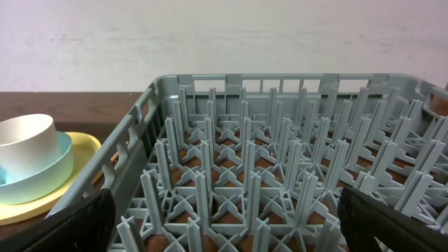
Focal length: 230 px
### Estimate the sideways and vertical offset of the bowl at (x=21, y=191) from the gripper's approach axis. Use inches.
It's 9.8in left and 4.7in down.

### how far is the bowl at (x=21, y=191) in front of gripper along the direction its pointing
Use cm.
Estimated 14.5cm.

